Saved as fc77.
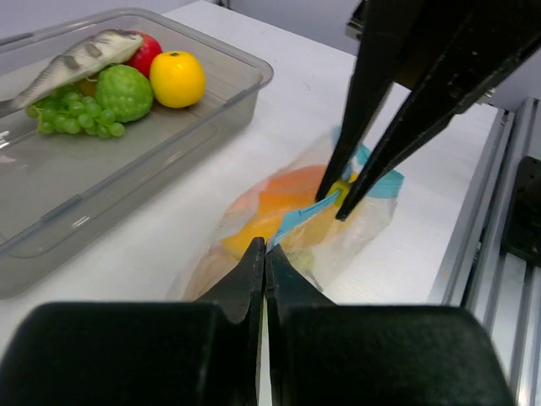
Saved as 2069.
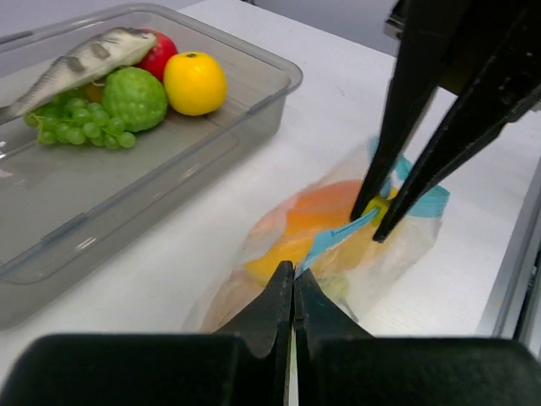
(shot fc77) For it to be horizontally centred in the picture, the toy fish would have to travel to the right.
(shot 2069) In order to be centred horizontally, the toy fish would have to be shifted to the right.
